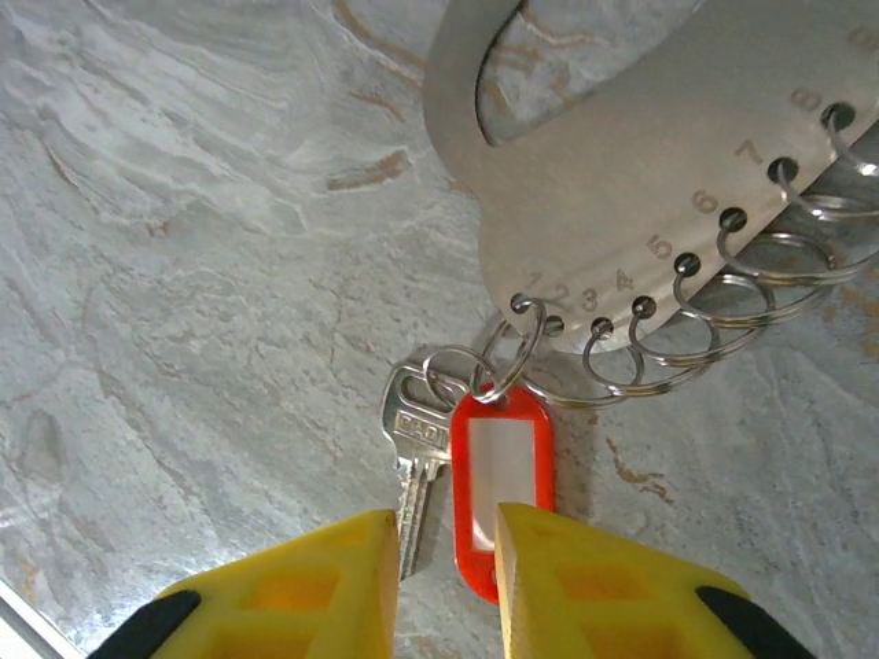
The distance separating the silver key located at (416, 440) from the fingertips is four centimetres.
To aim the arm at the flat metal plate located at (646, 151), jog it four centimetres right and six centimetres up.
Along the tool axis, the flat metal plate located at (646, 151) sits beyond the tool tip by three centimetres.
